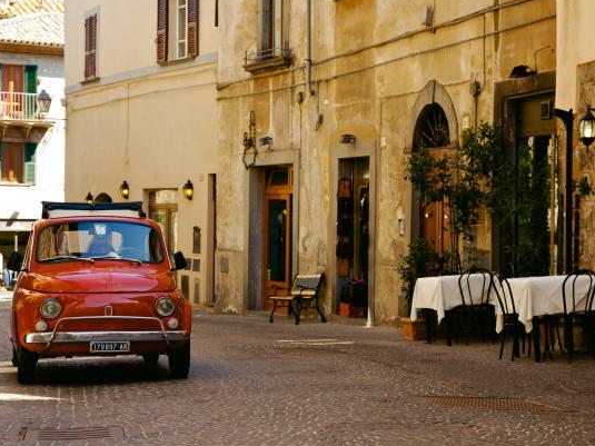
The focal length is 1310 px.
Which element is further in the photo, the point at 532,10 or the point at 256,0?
the point at 256,0

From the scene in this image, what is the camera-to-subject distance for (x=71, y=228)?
1339 cm

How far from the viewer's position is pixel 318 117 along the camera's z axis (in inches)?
907

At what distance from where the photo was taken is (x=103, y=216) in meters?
13.6

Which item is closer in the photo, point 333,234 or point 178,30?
point 333,234

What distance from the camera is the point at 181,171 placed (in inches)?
1167

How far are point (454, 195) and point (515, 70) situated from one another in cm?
186

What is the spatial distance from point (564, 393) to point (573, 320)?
2.78 meters

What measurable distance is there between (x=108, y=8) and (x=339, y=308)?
1446cm

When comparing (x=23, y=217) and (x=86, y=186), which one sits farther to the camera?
(x=23, y=217)

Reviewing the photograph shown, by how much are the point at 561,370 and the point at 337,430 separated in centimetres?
462

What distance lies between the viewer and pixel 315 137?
23.2 meters

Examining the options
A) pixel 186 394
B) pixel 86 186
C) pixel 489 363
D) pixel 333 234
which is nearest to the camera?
pixel 186 394

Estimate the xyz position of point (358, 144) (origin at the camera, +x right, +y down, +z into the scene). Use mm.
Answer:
(1005, -1297, 21455)

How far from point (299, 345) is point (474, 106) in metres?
4.11

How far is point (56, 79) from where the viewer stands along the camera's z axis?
2094 inches

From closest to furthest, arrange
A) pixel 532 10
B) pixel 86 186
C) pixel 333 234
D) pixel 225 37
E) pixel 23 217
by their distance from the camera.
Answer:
pixel 532 10
pixel 333 234
pixel 225 37
pixel 86 186
pixel 23 217

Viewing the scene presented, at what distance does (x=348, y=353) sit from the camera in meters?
15.2

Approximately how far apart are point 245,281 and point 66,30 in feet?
45.1

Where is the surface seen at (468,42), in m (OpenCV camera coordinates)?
(2.36, -2.49, 18.01)

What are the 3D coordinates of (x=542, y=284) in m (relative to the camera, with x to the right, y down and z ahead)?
(2.55, 0.64, 13.59)

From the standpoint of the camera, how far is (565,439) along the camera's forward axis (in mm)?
8731

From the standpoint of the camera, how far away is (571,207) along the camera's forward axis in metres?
14.9
